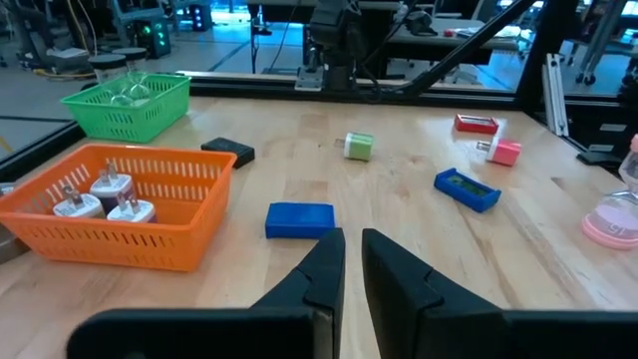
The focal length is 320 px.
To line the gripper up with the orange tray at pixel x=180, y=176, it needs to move 148 mm to the left.
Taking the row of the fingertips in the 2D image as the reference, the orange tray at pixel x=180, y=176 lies above it.
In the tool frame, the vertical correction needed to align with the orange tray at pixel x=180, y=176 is 45 mm down.
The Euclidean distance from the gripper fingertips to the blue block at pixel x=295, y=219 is 184 mm.
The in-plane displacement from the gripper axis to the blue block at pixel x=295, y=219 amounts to 34 mm to the left and 75 mm down.
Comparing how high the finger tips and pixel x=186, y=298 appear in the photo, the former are higher.
